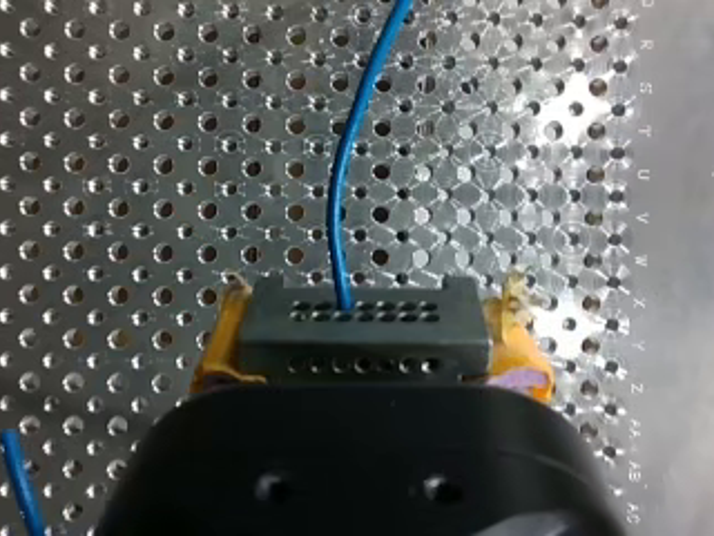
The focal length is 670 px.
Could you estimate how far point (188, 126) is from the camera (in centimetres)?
30.9

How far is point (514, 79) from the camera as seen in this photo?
0.31 meters

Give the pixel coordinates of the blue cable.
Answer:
(340, 168)

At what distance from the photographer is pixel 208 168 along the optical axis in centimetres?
31.3

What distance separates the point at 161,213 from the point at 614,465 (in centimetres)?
24.4

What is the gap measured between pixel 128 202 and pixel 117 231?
0.01m

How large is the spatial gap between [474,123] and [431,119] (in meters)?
0.02

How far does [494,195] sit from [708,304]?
0.11 meters

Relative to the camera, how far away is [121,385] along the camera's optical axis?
311 millimetres

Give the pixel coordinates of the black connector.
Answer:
[364,324]

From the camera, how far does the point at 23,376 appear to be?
30.8 centimetres

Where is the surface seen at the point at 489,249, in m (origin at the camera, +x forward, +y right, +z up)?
(0.312, 0.062, 0.009)

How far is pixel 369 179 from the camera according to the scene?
1.018 ft

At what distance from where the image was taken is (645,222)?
31.4 cm

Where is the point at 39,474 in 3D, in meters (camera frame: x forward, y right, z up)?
(0.309, -0.146, -0.095)

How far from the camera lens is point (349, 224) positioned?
31.0 cm
